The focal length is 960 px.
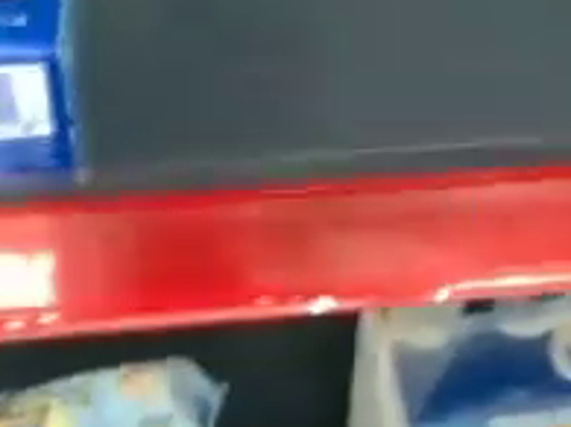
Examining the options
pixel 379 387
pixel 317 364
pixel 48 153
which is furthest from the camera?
pixel 317 364

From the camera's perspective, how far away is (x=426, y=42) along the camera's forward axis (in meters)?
0.340

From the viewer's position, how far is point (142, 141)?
0.967ft

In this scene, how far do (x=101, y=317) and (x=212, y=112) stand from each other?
0.239ft

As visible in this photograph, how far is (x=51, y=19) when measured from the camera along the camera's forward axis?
24.9 centimetres

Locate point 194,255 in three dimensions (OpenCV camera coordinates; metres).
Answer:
(-0.027, 0.012, 0.284)

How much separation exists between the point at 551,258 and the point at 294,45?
0.112 metres

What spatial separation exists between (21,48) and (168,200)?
6.2 cm

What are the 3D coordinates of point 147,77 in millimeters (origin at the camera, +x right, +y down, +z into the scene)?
(-47, -45, 319)

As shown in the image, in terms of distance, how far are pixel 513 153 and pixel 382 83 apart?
0.050 m

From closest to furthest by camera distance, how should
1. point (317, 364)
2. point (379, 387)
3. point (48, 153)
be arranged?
point (48, 153), point (379, 387), point (317, 364)

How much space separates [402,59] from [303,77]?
0.119 feet

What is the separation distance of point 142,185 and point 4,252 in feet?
0.142

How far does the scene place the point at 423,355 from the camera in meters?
0.513

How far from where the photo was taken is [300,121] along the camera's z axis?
0.305m

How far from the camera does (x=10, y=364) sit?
0.747m

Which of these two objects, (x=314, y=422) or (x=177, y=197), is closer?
(x=177, y=197)

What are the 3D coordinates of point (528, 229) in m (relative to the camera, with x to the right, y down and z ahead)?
(0.072, 0.005, 0.296)

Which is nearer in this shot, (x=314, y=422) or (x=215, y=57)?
(x=215, y=57)

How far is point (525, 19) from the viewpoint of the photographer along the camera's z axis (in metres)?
0.354

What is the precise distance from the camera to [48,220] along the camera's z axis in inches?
10.83

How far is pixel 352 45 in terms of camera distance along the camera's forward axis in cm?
33.7
